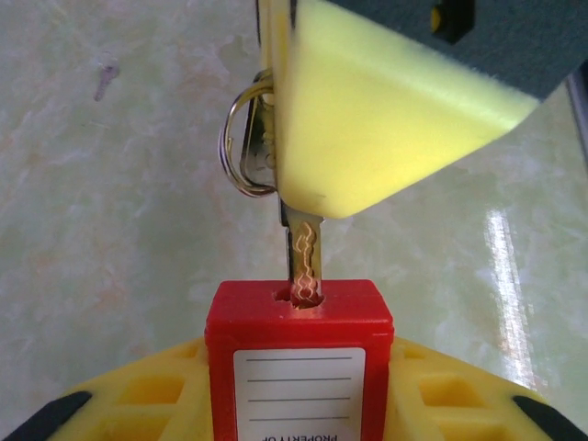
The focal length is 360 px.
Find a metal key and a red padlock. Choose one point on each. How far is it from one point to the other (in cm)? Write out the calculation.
Metal key: at (304, 253), depth ≈ 7.5 cm
Red padlock: at (299, 354), depth ≈ 7.2 cm
Gap in the image plane ≈ 2.0 cm
Depth gap = 7.5 - 7.2 = 0.3 cm
Distance = sqrt(gap in the image plane^2 + depth gap^2) = sqrt(2.0^2 + 0.3^2) = 2.0 cm
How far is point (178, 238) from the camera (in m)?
0.282
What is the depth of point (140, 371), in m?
0.070
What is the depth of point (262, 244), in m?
0.269
